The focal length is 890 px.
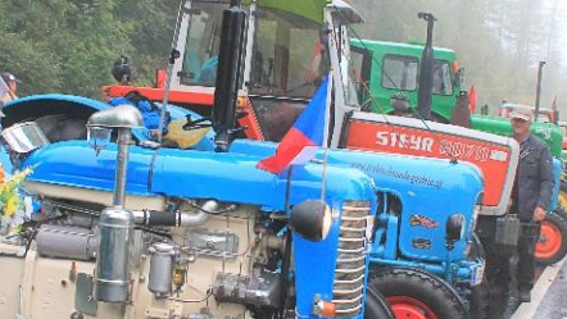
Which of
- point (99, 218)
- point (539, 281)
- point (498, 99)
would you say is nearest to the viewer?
point (99, 218)

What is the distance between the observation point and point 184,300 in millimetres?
4247

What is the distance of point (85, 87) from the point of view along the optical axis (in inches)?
663

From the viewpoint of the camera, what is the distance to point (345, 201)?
4361 millimetres

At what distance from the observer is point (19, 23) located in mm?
16644

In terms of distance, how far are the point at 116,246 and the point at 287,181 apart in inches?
35.1

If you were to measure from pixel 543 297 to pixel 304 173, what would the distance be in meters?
6.81

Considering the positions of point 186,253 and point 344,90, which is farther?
point 344,90

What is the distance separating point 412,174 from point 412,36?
38.8m

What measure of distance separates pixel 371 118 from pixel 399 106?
2255mm

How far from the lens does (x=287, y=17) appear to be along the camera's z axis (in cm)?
698

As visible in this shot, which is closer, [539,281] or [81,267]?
[81,267]

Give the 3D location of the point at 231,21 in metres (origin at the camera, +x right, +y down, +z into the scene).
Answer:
(-0.25, -0.65, 4.20)

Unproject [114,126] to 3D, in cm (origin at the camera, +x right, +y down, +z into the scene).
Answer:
(-73, -15, 384)

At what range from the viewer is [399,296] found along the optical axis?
607 centimetres

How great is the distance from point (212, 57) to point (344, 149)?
1.41 m

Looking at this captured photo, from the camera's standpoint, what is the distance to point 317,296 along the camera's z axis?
4.27 m

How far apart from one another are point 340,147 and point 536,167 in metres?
2.73

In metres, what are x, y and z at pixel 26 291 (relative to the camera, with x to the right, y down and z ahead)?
(-1.26, 0.65, 4.29)

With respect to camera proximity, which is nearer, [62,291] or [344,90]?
[62,291]

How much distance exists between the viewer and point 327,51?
6.89 metres

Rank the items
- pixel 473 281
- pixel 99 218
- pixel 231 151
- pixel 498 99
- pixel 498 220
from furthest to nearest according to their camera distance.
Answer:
1. pixel 498 99
2. pixel 498 220
3. pixel 473 281
4. pixel 231 151
5. pixel 99 218

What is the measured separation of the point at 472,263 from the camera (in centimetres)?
688
